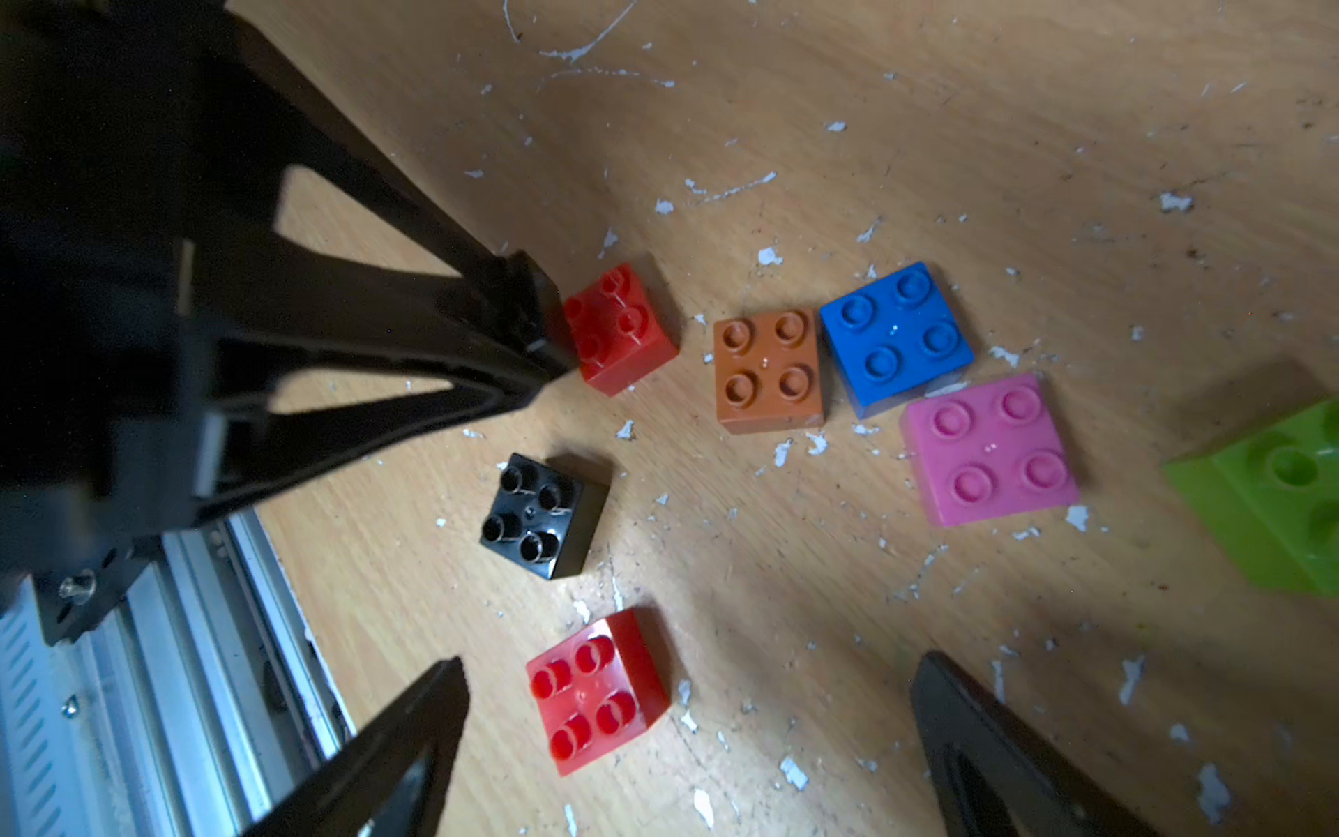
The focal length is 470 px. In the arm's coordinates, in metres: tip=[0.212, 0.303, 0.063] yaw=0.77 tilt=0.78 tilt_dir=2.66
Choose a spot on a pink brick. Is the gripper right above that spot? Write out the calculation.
Pink brick: pixel (983, 440)
Spot straight below the gripper: (732, 636)
Error right in the picture ≈ 0.071 m
Error up in the picture ≈ 0.050 m
Picture right, in the arm's axes = (cos(yaw), sin(yaw)) = (cos(0.77), sin(0.77)) = (0.718, 0.696)
Picture up, in the arm's axes = (-sin(yaw), cos(yaw)) = (-0.696, 0.718)
Move = error right × picture right + error up × picture up = 0.071 × (0.718, 0.696) + 0.050 × (-0.696, 0.718) = (0.016, 0.085) m
New position = tip + move = (0.212, 0.303) + (0.016, 0.085) = (0.228, 0.388) m
Length of the move = √(0.016² + 0.085²) = 0.086 m
Lined up (within 0.02 m)? 0.086 ≥ 0.02, so no
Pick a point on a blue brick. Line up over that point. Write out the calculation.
Blue brick: pixel (895, 335)
Spot straight below the gripper: (732, 636)
Error right in the picture ≈ 0.052 m
Error up in the picture ≈ 0.079 m
Picture right, in the arm's axes = (cos(yaw), sin(yaw)) = (cos(0.77), sin(0.77)) = (0.718, 0.696)
Picture up, in the arm's axes = (-sin(yaw), cos(yaw)) = (-0.696, 0.718)
Move = error right × picture right + error up × picture up = 0.052 × (0.718, 0.696) + 0.079 × (-0.696, 0.718) = (-0.018, 0.093) m
New position = tip + move = (0.212, 0.303) + (-0.018, 0.093) = (0.194, 0.396) m
Length of the move = √((-0.018)² + 0.093²) = 0.095 m
Lined up already (within 0.02 m)? 0.095 ≥ 0.02, so no
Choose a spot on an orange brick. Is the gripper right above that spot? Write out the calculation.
Orange brick: pixel (769, 388)
Spot straight below the gripper: (732, 636)
Error right in the picture ≈ 0.017 m
Error up in the picture ≈ 0.067 m
Picture right, in the arm's axes = (cos(yaw), sin(yaw)) = (cos(0.77), sin(0.77)) = (0.718, 0.696)
Picture up, in the arm's axes = (-sin(yaw), cos(yaw)) = (-0.696, 0.718)
Move = error right × picture right + error up × picture up = 0.017 × (0.718, 0.696) + 0.067 × (-0.696, 0.718) = (-0.034, 0.060) m
New position = tip + move = (0.212, 0.303) + (-0.034, 0.060) = (0.178, 0.363) m
Length of the move = √((-0.034)² + 0.060²) = 0.069 m
Lined up (within 0.02 m)? 0.069 ≥ 0.02, so no
